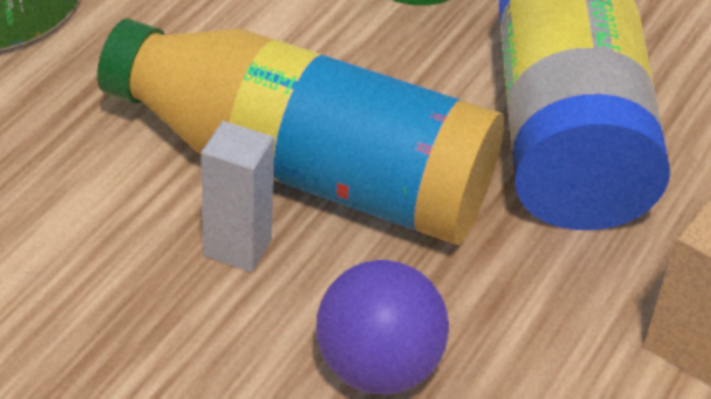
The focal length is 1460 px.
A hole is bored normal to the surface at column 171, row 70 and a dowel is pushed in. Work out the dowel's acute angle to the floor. 46°
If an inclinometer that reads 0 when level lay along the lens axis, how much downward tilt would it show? 47°
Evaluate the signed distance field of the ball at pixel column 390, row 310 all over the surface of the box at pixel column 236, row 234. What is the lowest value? 0.036 m
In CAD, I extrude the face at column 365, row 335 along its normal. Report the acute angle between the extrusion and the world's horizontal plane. 41°
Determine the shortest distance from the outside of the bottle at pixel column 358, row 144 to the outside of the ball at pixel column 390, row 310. 0.027 m
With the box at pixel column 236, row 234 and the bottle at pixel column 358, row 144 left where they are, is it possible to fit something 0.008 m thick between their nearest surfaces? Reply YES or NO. YES
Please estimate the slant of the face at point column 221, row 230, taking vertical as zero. 0°
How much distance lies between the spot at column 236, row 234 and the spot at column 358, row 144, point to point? 0.052 m
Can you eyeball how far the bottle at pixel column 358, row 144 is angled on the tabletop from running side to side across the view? 23°
